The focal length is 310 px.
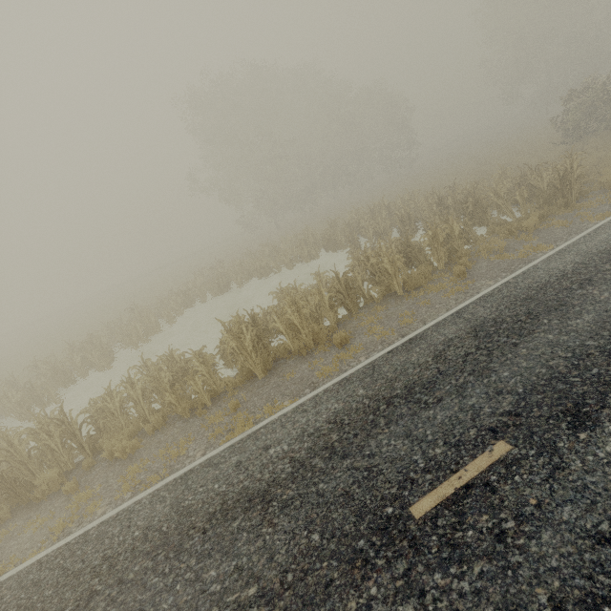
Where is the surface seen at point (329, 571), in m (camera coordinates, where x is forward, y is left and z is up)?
(3.94, -0.31, -3.43)

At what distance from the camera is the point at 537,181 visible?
13352 millimetres

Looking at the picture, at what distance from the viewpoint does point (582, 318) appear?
20.4 feet

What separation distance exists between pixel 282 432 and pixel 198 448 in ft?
8.02

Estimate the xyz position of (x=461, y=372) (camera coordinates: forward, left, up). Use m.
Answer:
(6.16, -3.15, -1.36)

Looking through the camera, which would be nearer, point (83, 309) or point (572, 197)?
point (572, 197)

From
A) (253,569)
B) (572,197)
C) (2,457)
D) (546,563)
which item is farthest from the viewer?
(572,197)

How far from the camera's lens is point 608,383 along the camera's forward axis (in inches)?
189

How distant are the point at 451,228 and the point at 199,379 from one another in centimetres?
1059

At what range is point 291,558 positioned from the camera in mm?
4246

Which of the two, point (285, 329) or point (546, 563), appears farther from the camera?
point (285, 329)

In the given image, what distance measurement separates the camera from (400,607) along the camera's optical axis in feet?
11.1

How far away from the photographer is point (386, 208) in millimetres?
19891

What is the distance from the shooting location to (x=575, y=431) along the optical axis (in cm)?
435

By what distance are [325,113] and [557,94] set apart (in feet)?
89.5

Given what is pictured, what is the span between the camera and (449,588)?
3.39 m

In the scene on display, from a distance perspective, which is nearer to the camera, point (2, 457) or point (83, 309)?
point (2, 457)

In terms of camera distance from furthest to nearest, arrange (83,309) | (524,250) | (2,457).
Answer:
(83,309)
(524,250)
(2,457)

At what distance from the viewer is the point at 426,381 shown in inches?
249

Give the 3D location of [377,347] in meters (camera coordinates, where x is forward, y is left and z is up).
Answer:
(8.49, -2.00, -1.15)

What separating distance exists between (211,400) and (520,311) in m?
8.65
